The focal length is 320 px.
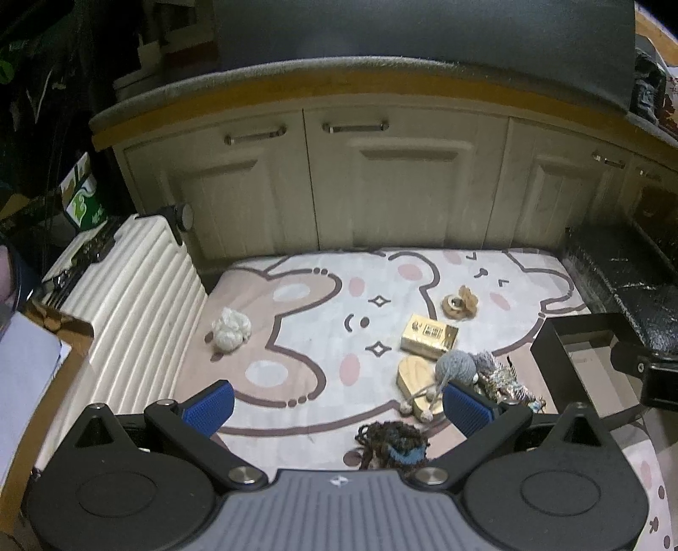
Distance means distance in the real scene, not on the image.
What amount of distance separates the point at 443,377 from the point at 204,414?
300 mm

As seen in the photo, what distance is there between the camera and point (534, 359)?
41.4cm

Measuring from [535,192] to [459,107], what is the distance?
9.66 inches

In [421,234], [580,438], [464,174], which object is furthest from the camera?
[421,234]

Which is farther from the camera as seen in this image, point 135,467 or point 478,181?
point 478,181

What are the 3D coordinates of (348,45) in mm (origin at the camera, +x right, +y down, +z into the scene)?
(15, -363, 325)

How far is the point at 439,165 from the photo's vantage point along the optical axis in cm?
49.4

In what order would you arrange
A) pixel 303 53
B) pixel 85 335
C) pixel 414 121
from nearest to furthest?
pixel 85 335 < pixel 303 53 < pixel 414 121

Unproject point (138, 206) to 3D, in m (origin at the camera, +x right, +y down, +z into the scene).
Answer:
(-0.409, -0.210, 0.532)

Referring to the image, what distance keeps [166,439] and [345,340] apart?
0.40m

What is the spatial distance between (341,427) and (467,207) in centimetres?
45.9

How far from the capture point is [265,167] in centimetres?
50.3

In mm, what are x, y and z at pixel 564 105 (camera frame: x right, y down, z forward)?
(384, -344, 346)

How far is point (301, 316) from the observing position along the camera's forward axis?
0.51m

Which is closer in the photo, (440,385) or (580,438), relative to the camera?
(580,438)

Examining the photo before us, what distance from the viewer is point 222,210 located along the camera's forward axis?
56.1cm

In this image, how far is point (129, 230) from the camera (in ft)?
1.32

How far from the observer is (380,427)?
1.025 feet

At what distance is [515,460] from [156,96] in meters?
0.58

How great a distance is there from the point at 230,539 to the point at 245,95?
0.51 m

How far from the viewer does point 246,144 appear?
1.533 feet

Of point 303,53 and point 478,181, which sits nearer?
point 303,53

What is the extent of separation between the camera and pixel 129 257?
1.163ft
